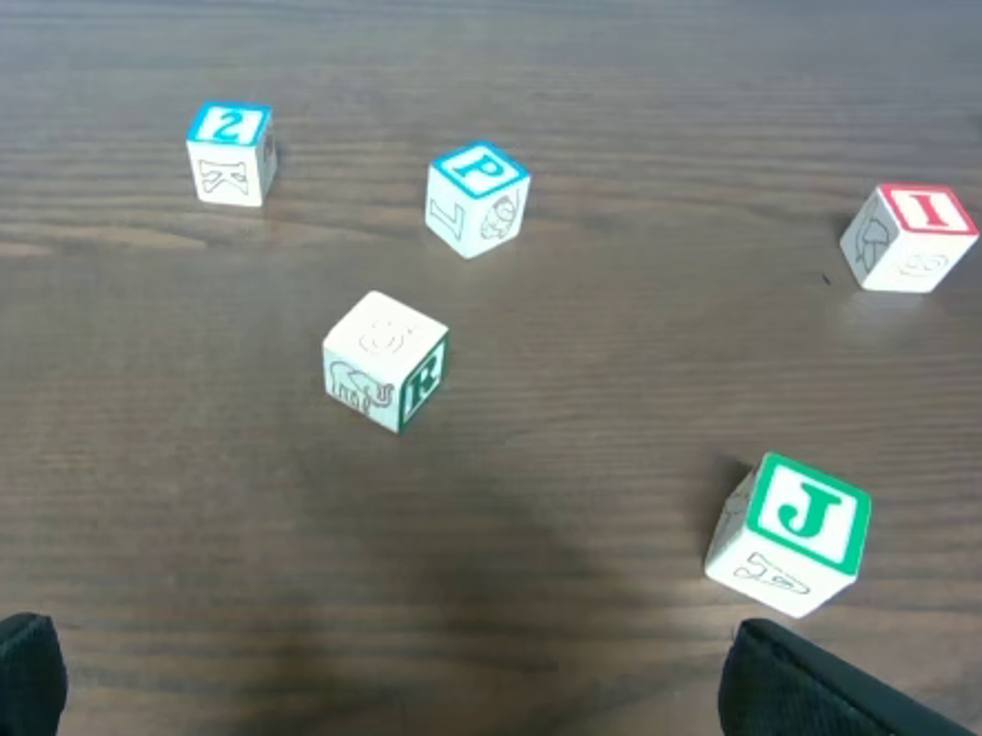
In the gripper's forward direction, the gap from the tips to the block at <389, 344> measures 6 inches.
